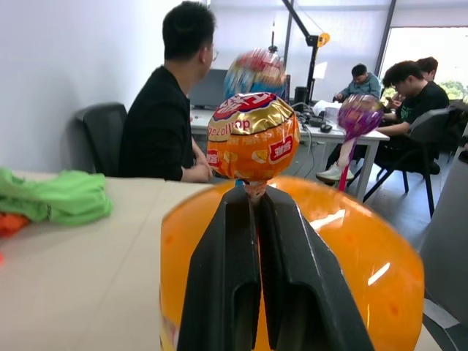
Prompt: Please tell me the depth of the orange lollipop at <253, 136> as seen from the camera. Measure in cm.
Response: 7.9cm

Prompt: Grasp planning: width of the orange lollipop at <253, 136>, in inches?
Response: 1.1in

